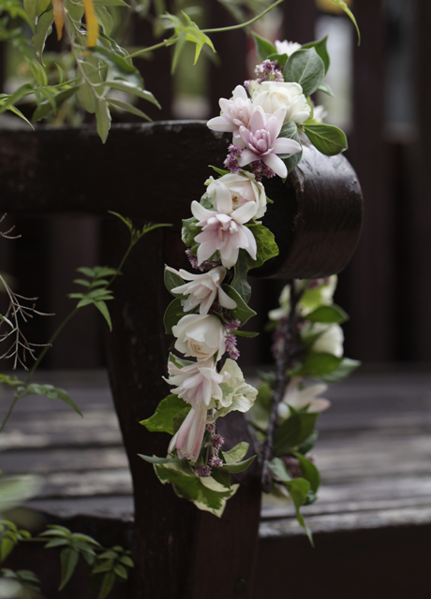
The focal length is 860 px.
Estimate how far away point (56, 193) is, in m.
0.657
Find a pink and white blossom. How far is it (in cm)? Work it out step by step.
Position in the image: (267, 140)
Edges: (259, 106), (282, 178)
Apparent size = sqrt((282 - 259)**2 + (178 - 106)**2) = 76 px
Physical size ~ 4.4 cm
Depth = focal length * physical size / apparent size = 860 * 4.4 / 76 = 49.8 cm
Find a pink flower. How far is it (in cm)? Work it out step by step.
Position in the image: (225, 229)
Edges: (221, 185), (227, 268)
Apparent size = sqrt((227 - 221)**2 + (268 - 185)**2) = 83 px
Physical size ~ 4.7 cm
Depth = focal length * physical size / apparent size = 860 * 4.7 / 83 = 48.7 cm
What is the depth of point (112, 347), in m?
0.656
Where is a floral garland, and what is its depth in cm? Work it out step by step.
Position in the image: (228, 266)
Edges: (179, 494), (284, 41)
Apparent size = sqrt((284 - 179)**2 + (494 - 41)**2) = 465 px
Physical size ~ 27.3 cm
Depth = focal length * physical size / apparent size = 860 * 27.3 / 465 = 50.5 cm
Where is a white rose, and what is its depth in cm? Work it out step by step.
Position in the image: (241, 190)
Edges: (209, 180), (265, 199)
Apparent size = sqrt((265 - 209)**2 + (199 - 180)**2) = 59 px
Physical size ~ 3.4 cm
Depth = focal length * physical size / apparent size = 860 * 3.4 / 59 = 49.6 cm
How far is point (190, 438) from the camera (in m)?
0.499
